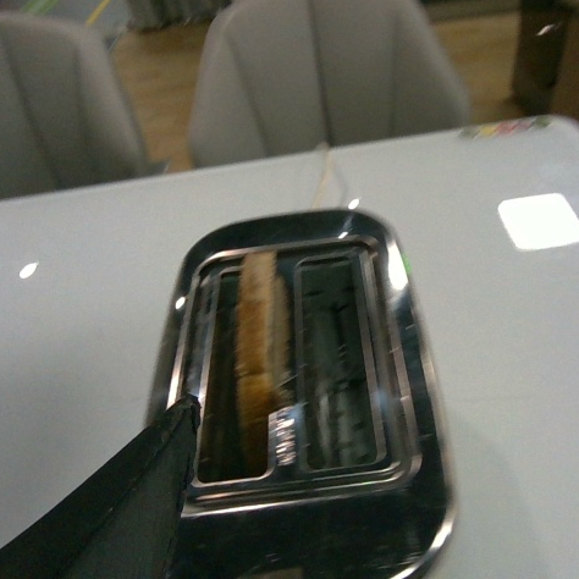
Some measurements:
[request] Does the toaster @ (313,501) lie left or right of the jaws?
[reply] It's left for the toaster @ (313,501).
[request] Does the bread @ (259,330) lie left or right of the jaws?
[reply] It's left for the bread @ (259,330).
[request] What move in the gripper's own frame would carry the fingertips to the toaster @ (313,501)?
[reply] Go 1.9cm to the left, 11.6cm down and 6.2cm forward.
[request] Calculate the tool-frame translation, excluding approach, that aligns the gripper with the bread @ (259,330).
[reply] In the tool frame, pointing the fingers straight at the bread @ (259,330) calls for a shift of 4.8cm to the left and 7.0cm down.
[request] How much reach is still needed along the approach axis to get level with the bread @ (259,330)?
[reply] Roughly 12.7cm ahead of the tips.
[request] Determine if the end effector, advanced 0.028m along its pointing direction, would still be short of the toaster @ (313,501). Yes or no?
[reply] yes
